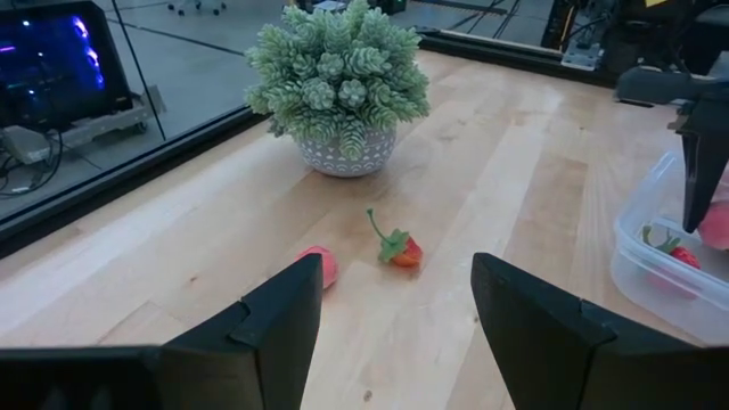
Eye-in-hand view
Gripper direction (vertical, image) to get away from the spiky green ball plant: down.
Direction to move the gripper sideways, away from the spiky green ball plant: right.
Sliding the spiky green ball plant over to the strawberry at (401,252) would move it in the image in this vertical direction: down.
